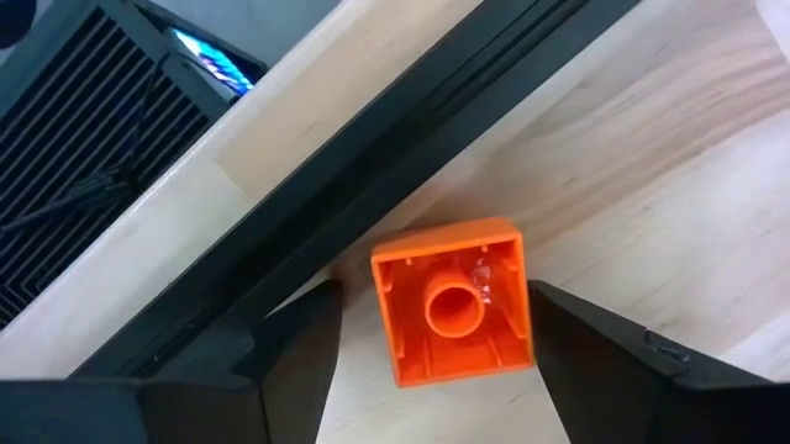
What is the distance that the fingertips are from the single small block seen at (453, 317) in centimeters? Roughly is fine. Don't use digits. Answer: two centimetres
